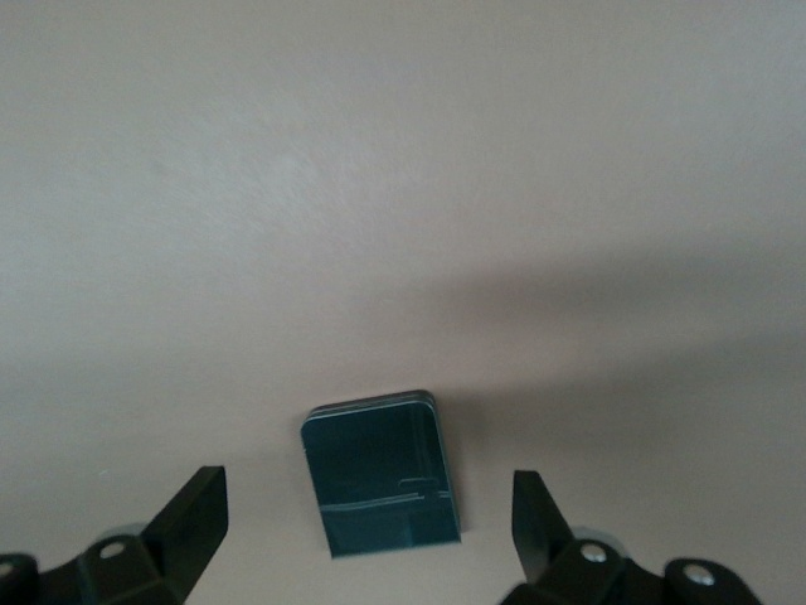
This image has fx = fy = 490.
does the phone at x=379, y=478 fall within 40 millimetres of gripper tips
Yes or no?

no

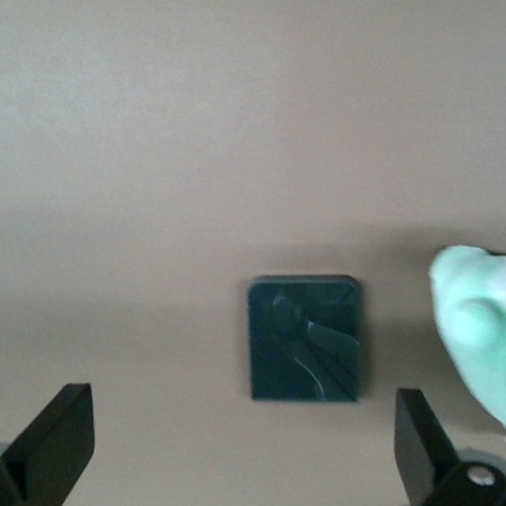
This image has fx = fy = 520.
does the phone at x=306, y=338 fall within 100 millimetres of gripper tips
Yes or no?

no

